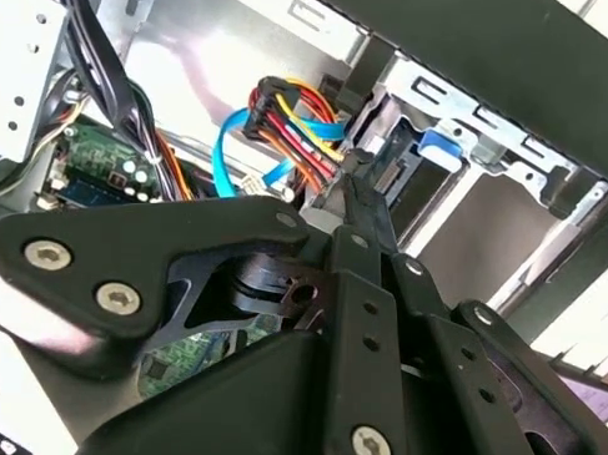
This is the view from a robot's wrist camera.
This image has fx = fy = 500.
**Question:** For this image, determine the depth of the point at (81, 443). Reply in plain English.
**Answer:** Around 6.1 centimeters.

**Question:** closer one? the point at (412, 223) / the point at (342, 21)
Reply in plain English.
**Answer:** The point at (342, 21) sits closer.

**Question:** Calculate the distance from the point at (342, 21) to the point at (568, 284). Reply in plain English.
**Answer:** Around 13.6 centimeters, point to point.

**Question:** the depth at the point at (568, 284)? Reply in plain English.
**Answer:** 19.6 centimeters or so.

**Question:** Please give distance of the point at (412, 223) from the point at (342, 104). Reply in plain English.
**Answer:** Roughly 6.6 centimeters in a straight line.

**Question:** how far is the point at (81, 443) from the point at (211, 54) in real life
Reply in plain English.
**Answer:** About 29.6 centimeters.

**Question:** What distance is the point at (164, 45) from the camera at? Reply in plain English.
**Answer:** That's 31.9 centimeters.

